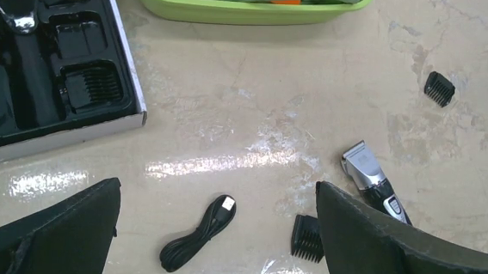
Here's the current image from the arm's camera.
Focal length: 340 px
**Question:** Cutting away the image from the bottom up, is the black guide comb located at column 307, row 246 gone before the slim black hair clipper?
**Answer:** yes

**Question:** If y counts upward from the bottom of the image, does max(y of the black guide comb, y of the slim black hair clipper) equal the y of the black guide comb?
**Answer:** no

